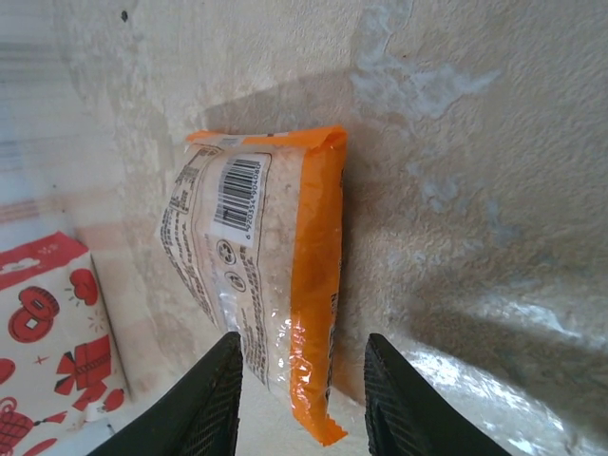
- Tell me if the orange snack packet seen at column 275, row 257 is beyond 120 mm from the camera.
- No
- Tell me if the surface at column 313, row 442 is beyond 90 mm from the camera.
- Yes
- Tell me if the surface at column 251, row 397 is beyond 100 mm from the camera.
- Yes
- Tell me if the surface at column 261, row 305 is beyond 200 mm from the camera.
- No
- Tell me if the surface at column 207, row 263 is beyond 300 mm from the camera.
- No
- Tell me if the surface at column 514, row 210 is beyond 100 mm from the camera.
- No
